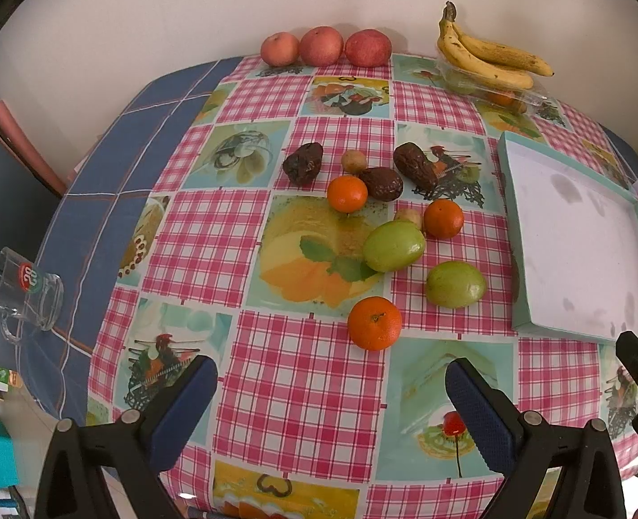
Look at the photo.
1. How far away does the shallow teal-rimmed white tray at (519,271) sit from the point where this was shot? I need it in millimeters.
187
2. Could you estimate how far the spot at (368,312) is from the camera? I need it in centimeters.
18.3
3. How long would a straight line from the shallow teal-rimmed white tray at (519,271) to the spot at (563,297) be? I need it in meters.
0.079
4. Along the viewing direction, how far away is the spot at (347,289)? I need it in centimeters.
22.2
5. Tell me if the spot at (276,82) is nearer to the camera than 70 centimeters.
yes
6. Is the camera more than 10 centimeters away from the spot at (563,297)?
yes
